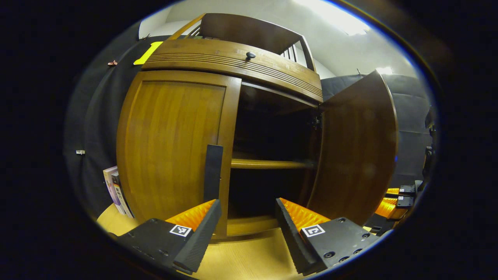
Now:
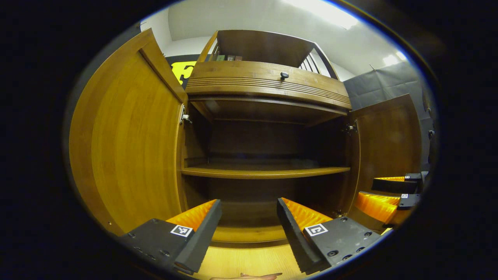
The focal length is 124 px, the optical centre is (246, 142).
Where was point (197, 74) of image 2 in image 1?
[160, 50]
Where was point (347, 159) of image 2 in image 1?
[310, 153]
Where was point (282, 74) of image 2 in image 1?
[249, 54]
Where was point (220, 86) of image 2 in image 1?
[177, 61]
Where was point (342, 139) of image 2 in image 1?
[307, 132]
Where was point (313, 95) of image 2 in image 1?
[281, 81]
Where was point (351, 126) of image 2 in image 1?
[317, 120]
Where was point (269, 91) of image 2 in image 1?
[229, 69]
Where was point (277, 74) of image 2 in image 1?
[243, 53]
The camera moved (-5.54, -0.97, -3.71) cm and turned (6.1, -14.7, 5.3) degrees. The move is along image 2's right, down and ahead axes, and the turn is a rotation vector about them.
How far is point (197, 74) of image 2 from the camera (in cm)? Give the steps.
Match in image 1: (160, 50)
Lens distortion: too large to triangulate
Estimated depth ≈ 31.0 cm
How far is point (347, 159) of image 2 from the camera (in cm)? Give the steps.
Match in image 1: (310, 153)
Lens distortion: too large to triangulate
Estimated depth ≈ 34.5 cm
